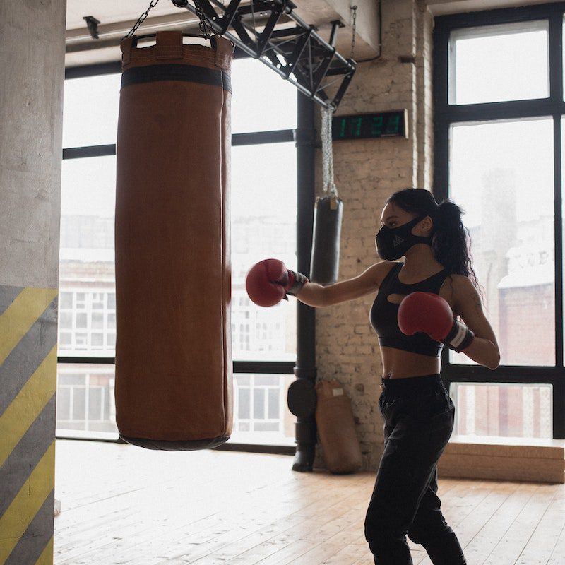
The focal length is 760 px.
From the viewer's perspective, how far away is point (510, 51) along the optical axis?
5.86 meters

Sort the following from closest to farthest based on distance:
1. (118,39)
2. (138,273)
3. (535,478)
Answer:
(138,273) → (535,478) → (118,39)

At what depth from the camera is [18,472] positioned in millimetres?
2229

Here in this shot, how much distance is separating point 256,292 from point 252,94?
4175mm

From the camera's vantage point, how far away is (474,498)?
465 cm

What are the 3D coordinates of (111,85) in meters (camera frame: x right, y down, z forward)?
(-1.55, -1.79, 6.92)

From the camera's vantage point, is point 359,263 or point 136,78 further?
point 359,263

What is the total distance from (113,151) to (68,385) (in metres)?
2.18

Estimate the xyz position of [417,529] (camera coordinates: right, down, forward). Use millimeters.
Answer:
(416, 759, 2348)

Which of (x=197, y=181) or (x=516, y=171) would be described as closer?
(x=197, y=181)

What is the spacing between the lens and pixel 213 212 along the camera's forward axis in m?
2.24

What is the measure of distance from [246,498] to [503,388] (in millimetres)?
2261

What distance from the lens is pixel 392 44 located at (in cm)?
569

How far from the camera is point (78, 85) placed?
7051 mm

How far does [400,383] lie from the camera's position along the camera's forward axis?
91.6 inches

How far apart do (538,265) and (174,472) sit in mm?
3069

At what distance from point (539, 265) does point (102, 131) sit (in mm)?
3973

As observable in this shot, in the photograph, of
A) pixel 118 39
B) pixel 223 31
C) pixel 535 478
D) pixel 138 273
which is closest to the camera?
pixel 138 273

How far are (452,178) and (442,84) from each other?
2.42ft

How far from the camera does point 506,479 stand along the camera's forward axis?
17.2 feet

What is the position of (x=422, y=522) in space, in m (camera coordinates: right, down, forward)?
(0.43, 0.74, 2.35)

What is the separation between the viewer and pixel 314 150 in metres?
5.91

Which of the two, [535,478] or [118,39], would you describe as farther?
[118,39]
